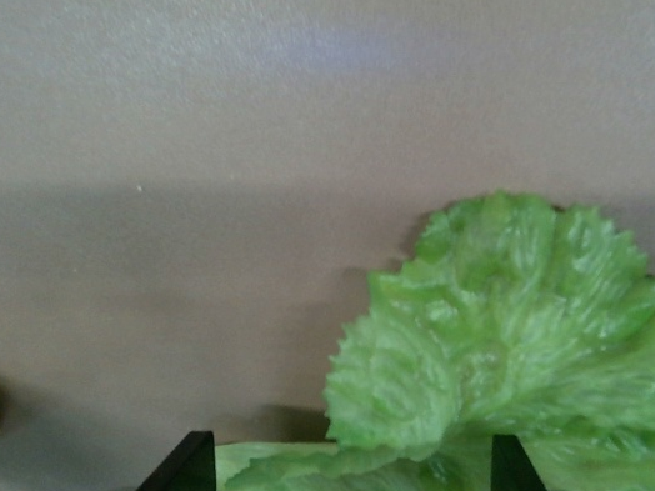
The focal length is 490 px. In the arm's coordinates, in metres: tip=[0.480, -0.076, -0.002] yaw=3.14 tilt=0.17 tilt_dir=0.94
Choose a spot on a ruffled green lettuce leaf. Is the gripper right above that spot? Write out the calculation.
Ruffled green lettuce leaf: at (511, 367)
Going straight down, the gripper lands at: (357, 445)
Error right in the picture ≈ 0.049 m
Error up in the picture ≈ 0.033 m
Picture right, in the arm's axes = (cos(yaw), sin(yaw)) = (cos(3.14), sin(3.14)) = (-1.000, 0.002)
Picture up, in the arm's axes = (-sin(yaw), cos(yaw)) = (-0.002, -1.000)
Move = error right × picture right + error up × picture up = 0.049 × (-1.000, 0.002) + 0.033 × (-0.002, -1.000) = (-0.049, -0.033) m
Goal = tip + move = (0.480, -0.076) + (-0.049, -0.033) = (0.431, -0.109) m
Length of the move = √((-0.049)² + (-0.033)²) = 0.059 m
Lined up (within 0.02 m)? 0.059 ≥ 0.02, so no
